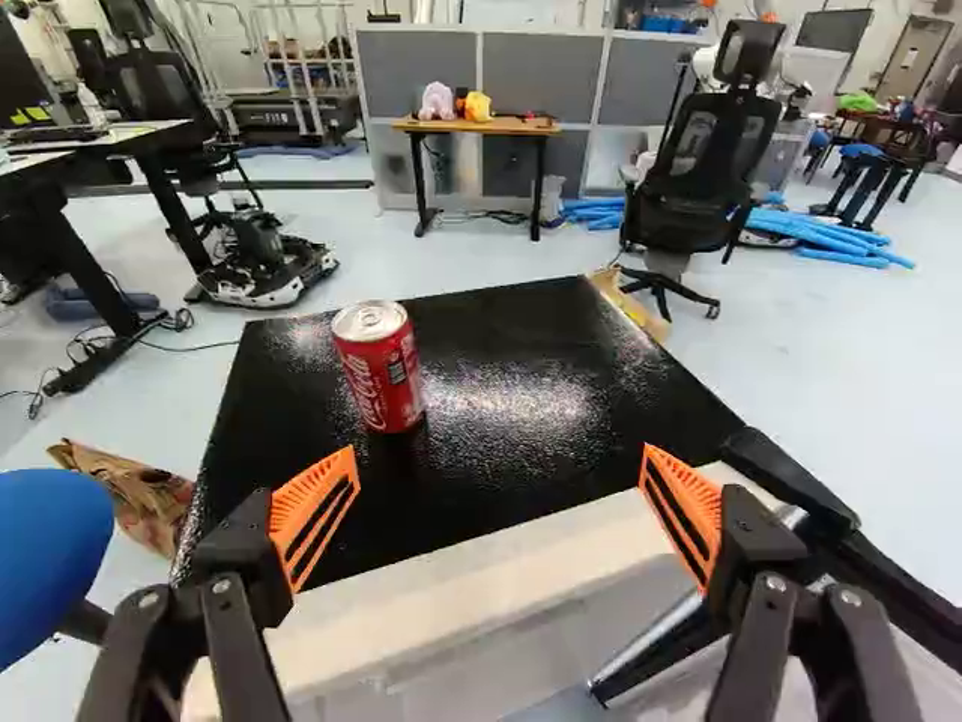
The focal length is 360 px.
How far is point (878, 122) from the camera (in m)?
3.59
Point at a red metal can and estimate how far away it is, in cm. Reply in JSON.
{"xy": [384, 372], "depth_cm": 26.8}
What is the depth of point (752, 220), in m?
2.67
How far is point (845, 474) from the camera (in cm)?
124.1
